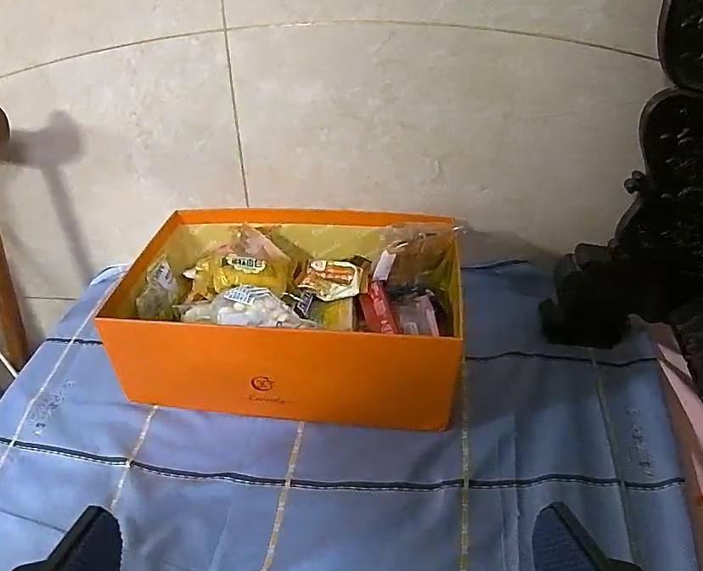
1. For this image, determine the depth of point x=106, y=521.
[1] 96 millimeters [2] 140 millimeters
[1]
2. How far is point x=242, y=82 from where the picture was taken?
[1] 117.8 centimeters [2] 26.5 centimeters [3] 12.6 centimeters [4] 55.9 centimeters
[4]
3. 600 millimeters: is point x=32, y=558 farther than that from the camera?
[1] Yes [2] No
[2]
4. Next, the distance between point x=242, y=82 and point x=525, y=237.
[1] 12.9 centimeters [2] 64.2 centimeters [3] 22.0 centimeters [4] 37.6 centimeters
[4]
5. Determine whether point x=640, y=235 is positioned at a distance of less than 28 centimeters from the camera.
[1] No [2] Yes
[1]
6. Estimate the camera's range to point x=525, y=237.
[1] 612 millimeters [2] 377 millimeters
[1]
